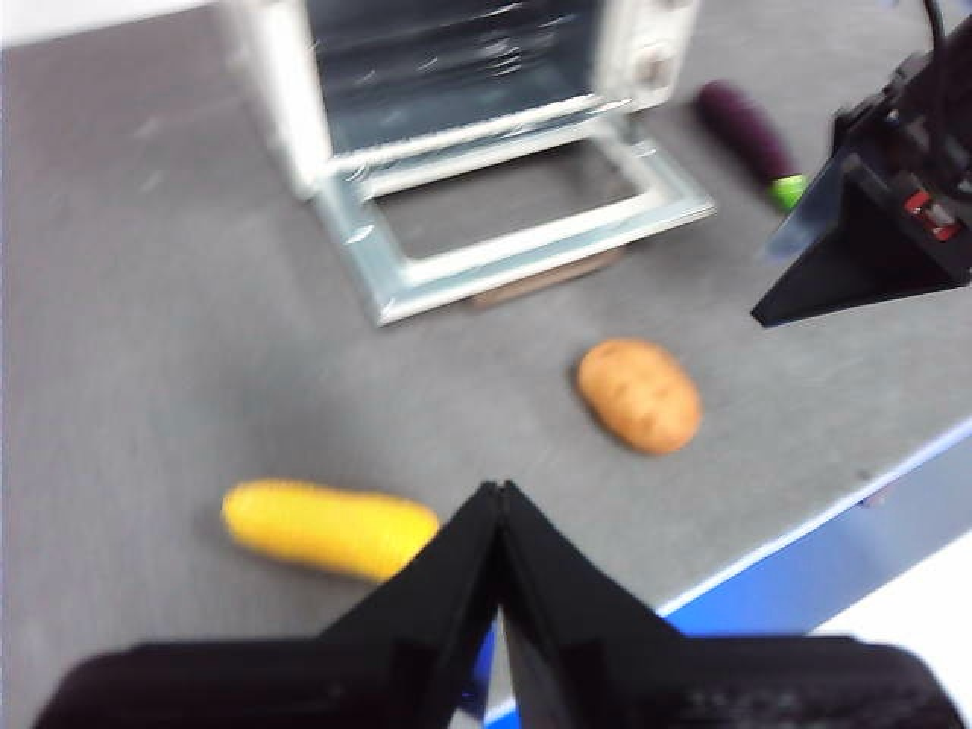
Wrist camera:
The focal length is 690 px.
I need to point straight at the yellow corn cob. How much left/right, how much up/down?
Options: left: 75 millimetres, then down: 157 millimetres | right: 75 millimetres, then up: 157 millimetres | left: 75 millimetres, then up: 157 millimetres | right: 75 millimetres, then down: 157 millimetres
Answer: left: 75 millimetres, then down: 157 millimetres
sideways move needed to align with the potato at column 632, row 383?
Options: right: 91 millimetres | left: 91 millimetres
Answer: right: 91 millimetres
Along the approach vector, what's the offset from the TCP to the potato at column 632, row 383?
Options: 109 millimetres | 191 millimetres | 332 millimetres
Answer: 332 millimetres
Along the direction of approach, how far does the yellow corn cob lie ahead of the tips?
Options: 420 millimetres | 68 millimetres | 229 millimetres | 125 millimetres
Answer: 229 millimetres
